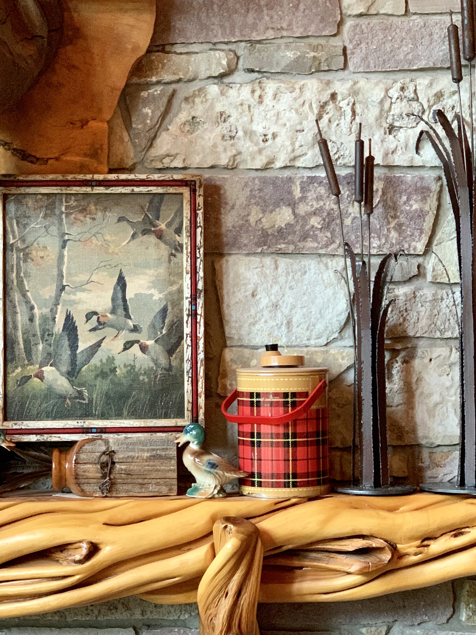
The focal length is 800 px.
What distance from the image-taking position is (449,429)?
4.54ft

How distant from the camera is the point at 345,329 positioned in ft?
4.55

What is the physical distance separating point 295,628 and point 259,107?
89 cm

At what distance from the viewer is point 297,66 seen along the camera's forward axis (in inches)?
55.0

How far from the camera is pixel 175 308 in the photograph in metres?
1.35

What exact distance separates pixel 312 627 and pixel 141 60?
3.32 ft

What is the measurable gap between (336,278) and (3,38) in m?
0.66

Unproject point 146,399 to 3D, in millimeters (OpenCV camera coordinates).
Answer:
(-153, 136, 1339)

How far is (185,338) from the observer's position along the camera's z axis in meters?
1.35

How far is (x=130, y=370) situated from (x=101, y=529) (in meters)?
0.29

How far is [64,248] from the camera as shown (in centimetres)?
135

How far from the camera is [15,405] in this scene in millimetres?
1321

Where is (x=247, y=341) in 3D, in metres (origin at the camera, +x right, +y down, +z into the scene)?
(0.02, 0.04, 1.38)

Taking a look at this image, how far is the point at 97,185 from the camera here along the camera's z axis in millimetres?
1342

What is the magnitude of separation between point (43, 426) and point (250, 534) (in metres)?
0.40

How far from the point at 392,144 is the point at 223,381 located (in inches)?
20.1

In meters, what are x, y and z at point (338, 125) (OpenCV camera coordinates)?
(0.18, -0.34, 1.40)

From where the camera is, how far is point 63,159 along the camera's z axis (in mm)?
1362
